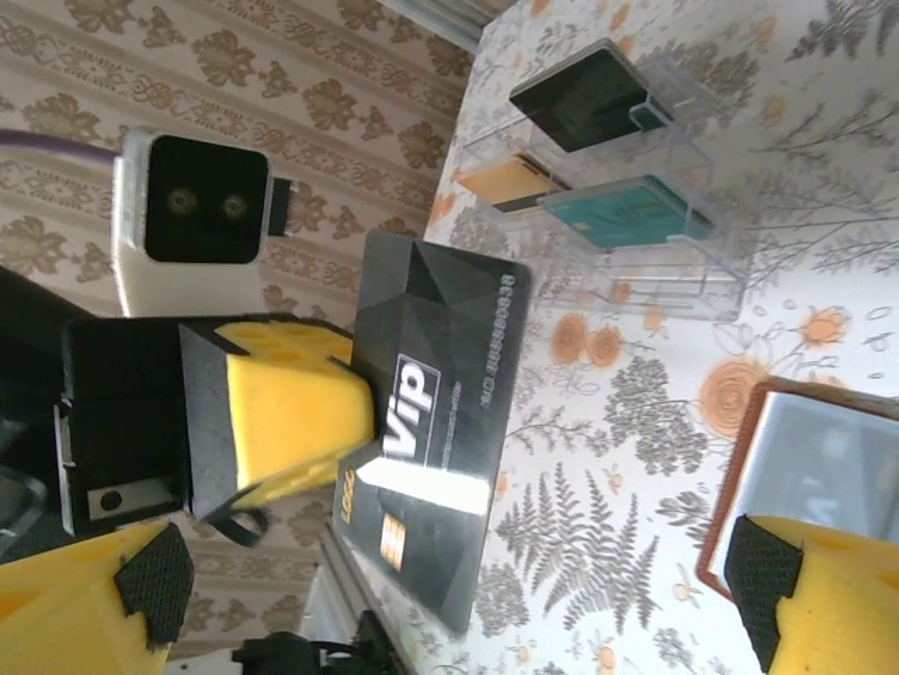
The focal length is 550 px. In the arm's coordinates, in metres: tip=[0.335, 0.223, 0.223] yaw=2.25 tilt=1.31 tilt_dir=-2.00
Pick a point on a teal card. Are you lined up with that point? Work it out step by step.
Teal card: at (625, 211)
Where the gripper would land if lowered straight down: right of the picture
Error right in the picture ≈ -0.049 m
Error up in the picture ≈ 0.204 m
Picture right, in the arm's axes = (cos(yaw), sin(yaw)) = (cos(2.25), sin(2.25)) = (-0.628, 0.778)
Picture up, in the arm's axes = (-sin(yaw), cos(yaw)) = (-0.778, -0.628)
Move = error right · picture right + error up · picture up = -0.049 · (-0.628, 0.778) + 0.204 · (-0.778, -0.628) = (-0.128, -0.166) m
New position = tip + move = (0.335, 0.223) + (-0.128, -0.166) = (0.207, 0.057) m
Distance to move = √((-0.128)² + (-0.166)²) = 0.210 m
Lined up (within 0.02 m)? 0.210 ≥ 0.02, so no
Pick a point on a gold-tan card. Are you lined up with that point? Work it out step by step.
Gold-tan card: at (507, 183)
Where the gripper would land if lowered straight down: right of the picture
Error right in the picture ≈ -0.116 m
Error up in the picture ≈ 0.281 m
Picture right, in the arm's axes = (cos(yaw), sin(yaw)) = (cos(2.25), sin(2.25)) = (-0.628, 0.778)
Picture up, in the arm's axes = (-sin(yaw), cos(yaw)) = (-0.778, -0.628)
Move = error right · picture right + error up · picture up = -0.116 · (-0.628, 0.778) + 0.281 · (-0.778, -0.628) = (-0.146, -0.267) m
New position = tip + move = (0.335, 0.223) + (-0.146, -0.267) = (0.189, -0.044) m
Distance to move = √((-0.146)² + (-0.267)²) = 0.304 m
Lined up (within 0.02 m)? 0.304 ≥ 0.02, so no
